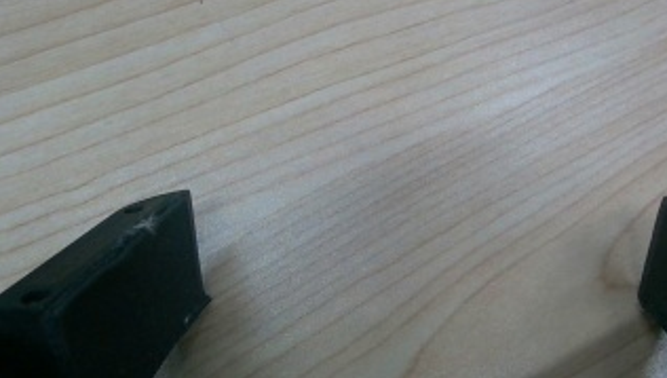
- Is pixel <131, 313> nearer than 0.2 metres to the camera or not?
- yes
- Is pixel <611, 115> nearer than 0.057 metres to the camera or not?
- no
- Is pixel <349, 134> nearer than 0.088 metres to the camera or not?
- no
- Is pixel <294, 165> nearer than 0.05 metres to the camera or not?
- no
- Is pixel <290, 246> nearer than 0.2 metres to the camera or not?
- yes
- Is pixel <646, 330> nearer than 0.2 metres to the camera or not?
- yes
